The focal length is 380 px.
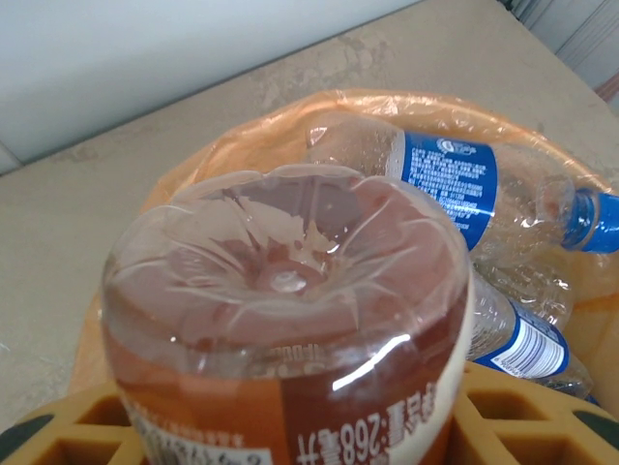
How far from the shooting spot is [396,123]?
199 mm

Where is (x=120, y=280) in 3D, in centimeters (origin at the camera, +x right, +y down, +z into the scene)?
(-3.3, 0.9, 6.6)

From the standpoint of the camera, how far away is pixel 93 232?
447 millimetres

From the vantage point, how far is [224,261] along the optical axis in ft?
0.239

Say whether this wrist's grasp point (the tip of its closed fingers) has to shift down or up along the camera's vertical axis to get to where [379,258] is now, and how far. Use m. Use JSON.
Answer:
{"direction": "up", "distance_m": 0.029}

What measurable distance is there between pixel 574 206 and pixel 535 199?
28 millimetres

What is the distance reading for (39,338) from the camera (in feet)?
1.303

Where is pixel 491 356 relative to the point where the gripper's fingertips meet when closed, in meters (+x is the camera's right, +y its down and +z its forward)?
(0.080, 0.021, 0.069)

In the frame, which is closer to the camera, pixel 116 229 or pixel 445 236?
pixel 445 236

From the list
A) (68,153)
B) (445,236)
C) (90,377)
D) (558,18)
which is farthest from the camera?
(558,18)

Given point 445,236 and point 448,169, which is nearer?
point 445,236

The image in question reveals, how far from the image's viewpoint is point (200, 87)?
563mm

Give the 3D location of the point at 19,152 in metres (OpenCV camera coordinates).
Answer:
(-0.368, -0.100, 0.481)

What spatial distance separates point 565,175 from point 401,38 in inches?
22.40

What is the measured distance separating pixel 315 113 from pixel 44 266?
1.315ft

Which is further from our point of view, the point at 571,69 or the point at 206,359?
the point at 571,69

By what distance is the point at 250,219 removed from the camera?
83 mm

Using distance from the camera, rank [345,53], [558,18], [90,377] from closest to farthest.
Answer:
1. [90,377]
2. [345,53]
3. [558,18]

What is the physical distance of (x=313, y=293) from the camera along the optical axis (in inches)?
2.56

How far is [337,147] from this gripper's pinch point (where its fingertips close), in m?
0.107

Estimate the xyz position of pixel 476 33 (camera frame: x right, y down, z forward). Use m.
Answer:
(0.309, -0.356, 0.676)

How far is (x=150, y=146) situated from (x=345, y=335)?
0.512 meters

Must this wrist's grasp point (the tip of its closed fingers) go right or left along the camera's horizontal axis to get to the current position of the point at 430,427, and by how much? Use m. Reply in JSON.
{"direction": "right", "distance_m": 0.018}

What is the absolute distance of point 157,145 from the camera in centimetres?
50.3

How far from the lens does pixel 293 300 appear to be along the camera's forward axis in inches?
2.43

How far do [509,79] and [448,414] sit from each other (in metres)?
0.726

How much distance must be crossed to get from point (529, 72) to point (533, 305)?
2.019 feet
